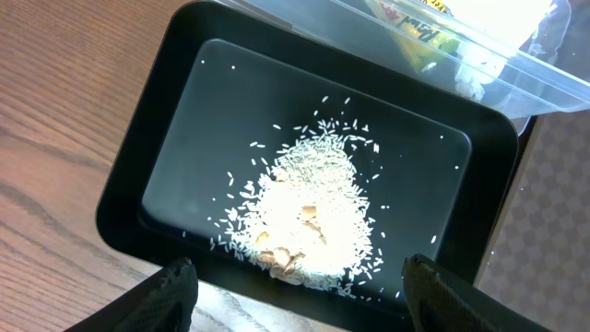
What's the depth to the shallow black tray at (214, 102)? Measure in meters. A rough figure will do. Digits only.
0.25
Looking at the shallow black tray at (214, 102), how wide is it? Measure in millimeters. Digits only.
188
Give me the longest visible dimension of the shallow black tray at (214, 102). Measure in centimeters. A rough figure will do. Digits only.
27
